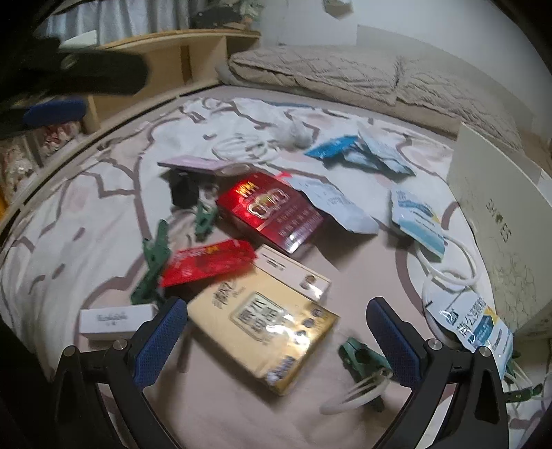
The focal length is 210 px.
<question>In this image, is the point at column 452, row 153 over 20 centimetres away from the camera? (Y/N)</question>
<answer>Y.</answer>
<question>Which is closer: the point at column 321, row 163, the flat gold-yellow printed carton at column 266, row 328?</question>
<answer>The flat gold-yellow printed carton at column 266, row 328.</answer>
<question>Which is more close to camera, the crumpled red foil packet at column 207, row 263 or the point at column 365, row 126?</question>
<answer>The crumpled red foil packet at column 207, row 263.</answer>
<question>How big is the depth gap between the point at column 224, row 188 and the glossy dark-red box at column 273, row 211 in centimetres? No need to be exact. Say it as you would aloud.</question>
<answer>Four centimetres.</answer>
<question>the depth at the point at column 322, row 304 in centimetres? No need to be exact. Say it as you would aloud.</question>
<answer>Fourteen centimetres.</answer>
<question>Please report the distance between the lens and the point at column 357, row 406. Give it in centimetres. No need to be exact. Say it as you would aloud.</question>
<answer>Eight centimetres.</answer>
<question>In this picture, how far from the camera is the point at column 305, row 285 in centimetres? No need to be exact. Say it as you would aloud.</question>
<answer>Thirteen centimetres.</answer>
<question>For the log: distance between the flat gold-yellow printed carton at column 266, row 328 and the glossy dark-red box at column 273, row 211 in centimetres? No need to be exact. Say it as you would aloud.</question>
<answer>Nine centimetres.</answer>
